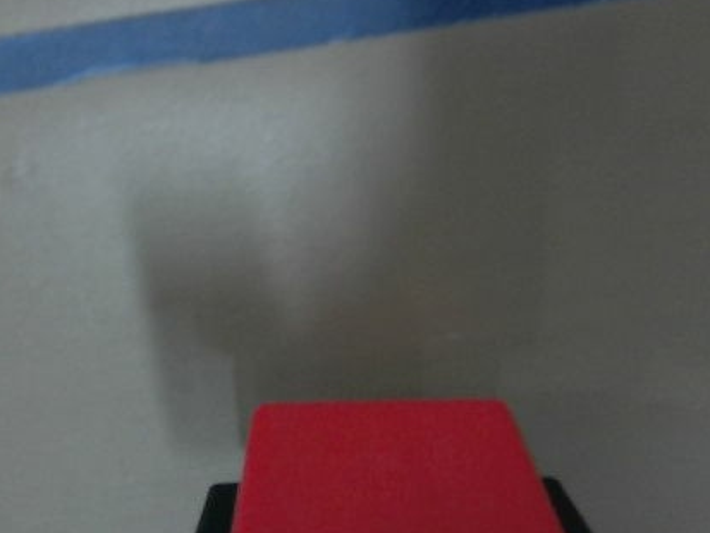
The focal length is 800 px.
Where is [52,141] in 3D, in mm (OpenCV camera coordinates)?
(-57, -24, 148)

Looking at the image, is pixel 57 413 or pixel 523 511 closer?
pixel 523 511

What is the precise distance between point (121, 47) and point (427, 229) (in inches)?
2.63

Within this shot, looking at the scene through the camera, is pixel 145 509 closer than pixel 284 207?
No

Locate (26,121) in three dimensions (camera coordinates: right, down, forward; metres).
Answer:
(-0.062, -0.027, 0.146)

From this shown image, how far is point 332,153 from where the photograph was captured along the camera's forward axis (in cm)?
15.1

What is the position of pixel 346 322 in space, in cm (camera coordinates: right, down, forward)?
(-0.2, 1.1, 16.2)

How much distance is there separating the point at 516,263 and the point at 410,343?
0.087 ft

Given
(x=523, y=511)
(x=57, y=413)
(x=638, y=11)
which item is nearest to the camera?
(x=523, y=511)

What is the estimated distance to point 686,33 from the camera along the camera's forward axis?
0.146 metres

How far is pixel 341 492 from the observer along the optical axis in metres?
0.120

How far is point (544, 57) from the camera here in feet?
0.479

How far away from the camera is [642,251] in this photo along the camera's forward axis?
0.159 meters

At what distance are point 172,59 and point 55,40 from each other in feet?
0.070

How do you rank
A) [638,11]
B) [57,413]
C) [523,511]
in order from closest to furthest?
1. [523,511]
2. [638,11]
3. [57,413]

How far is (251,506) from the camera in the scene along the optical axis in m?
0.118

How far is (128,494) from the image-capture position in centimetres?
17.3

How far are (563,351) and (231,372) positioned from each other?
6.8cm

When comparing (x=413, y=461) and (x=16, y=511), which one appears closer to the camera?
(x=413, y=461)

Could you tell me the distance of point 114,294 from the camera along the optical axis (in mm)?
158

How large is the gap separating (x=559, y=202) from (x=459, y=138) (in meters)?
0.023

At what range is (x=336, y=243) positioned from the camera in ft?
0.513
